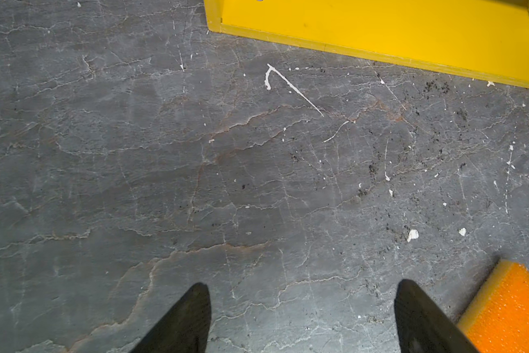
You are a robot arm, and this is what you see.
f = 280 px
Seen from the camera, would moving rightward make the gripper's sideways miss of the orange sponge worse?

no

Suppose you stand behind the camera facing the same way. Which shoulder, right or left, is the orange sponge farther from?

left

